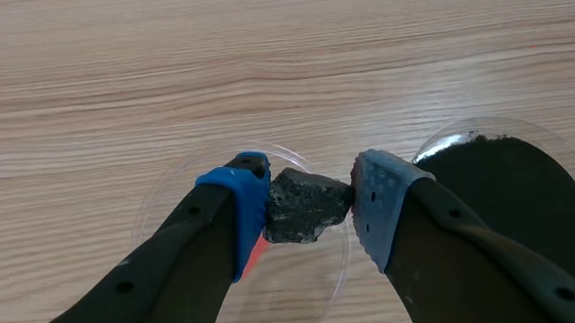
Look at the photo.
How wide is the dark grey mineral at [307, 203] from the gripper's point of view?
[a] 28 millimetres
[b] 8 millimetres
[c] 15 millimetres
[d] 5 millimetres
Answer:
[a]
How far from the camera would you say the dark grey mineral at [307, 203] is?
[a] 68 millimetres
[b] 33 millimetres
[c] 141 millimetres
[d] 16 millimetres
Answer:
[c]
